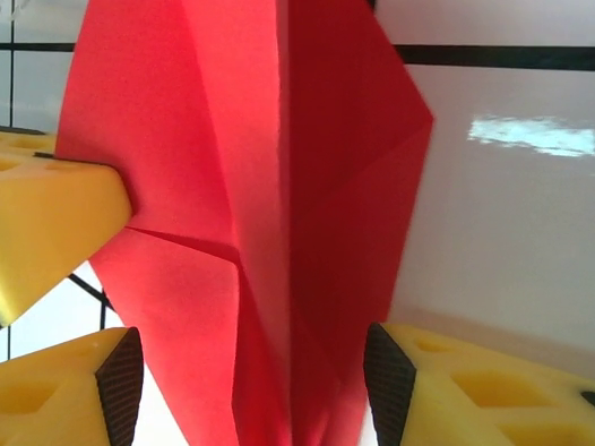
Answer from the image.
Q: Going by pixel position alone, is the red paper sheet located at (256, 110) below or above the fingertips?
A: above
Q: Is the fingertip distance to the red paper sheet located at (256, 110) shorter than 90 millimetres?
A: yep
